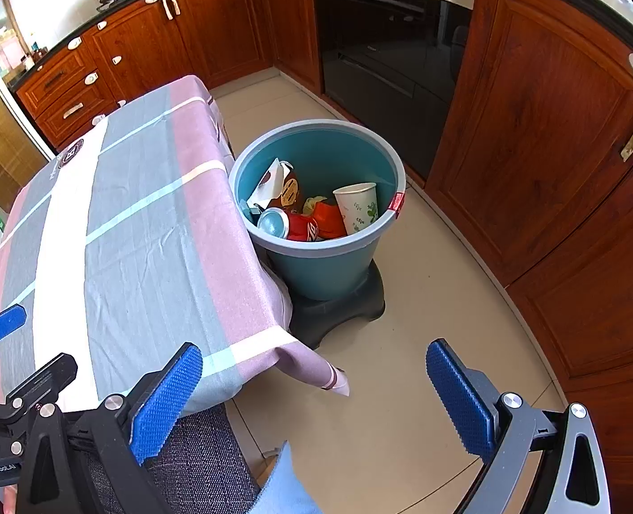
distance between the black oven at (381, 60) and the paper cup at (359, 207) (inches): 20.0
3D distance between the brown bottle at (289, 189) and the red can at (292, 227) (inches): 3.8
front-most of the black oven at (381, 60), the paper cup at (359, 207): paper cup
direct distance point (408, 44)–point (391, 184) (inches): 16.8
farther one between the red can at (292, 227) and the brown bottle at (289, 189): brown bottle
